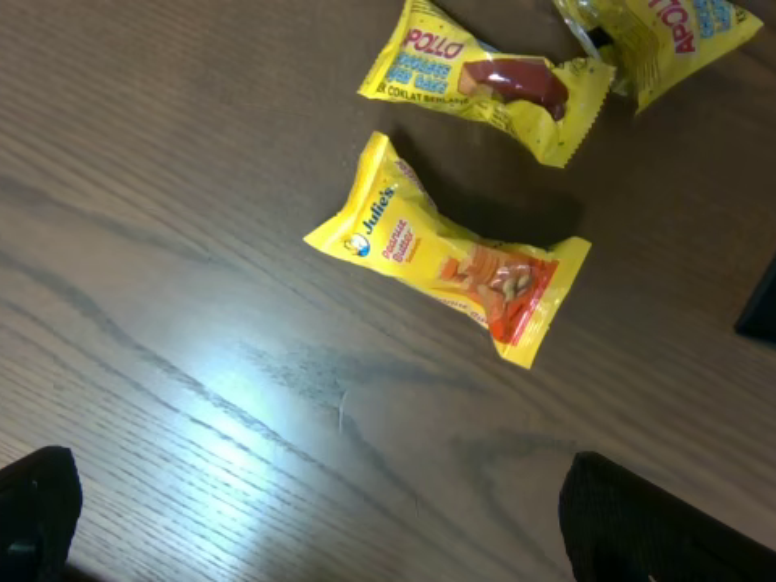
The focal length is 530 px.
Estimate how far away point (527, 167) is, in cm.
26.1
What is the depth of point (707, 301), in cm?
25.6
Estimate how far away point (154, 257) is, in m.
0.285
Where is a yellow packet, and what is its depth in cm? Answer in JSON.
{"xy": [500, 282], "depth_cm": 22.9}
